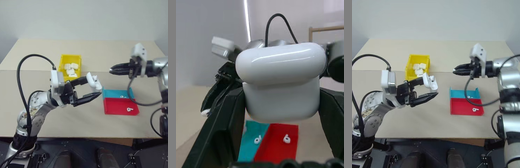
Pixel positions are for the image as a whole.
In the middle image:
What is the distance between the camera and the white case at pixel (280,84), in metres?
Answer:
0.085 m
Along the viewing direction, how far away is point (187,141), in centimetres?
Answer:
36.5 cm
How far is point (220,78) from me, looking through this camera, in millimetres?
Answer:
213 mm
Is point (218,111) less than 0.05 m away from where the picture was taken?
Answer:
no
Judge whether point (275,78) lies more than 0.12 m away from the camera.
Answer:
no
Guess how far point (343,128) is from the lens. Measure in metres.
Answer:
0.062 m
